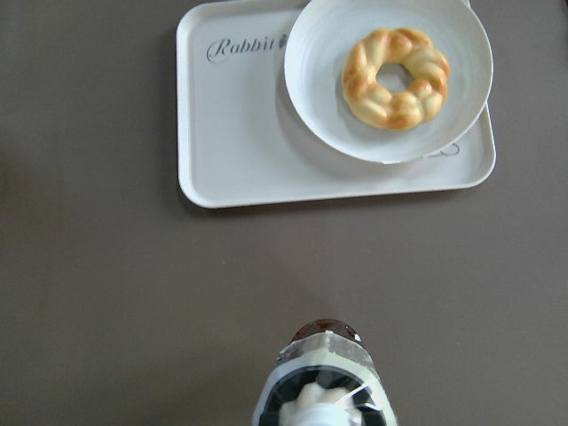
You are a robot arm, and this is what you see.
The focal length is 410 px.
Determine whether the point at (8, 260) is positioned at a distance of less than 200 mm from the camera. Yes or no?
No.
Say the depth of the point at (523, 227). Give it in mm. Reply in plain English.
Roughly 389 mm from the viewpoint.
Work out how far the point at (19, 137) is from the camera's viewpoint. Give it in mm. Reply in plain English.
439 mm from the camera.
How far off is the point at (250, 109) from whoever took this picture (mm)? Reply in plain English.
That's 427 mm.
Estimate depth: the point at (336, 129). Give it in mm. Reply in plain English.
Roughly 413 mm.
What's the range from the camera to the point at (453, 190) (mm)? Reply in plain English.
It's roughly 400 mm from the lens.
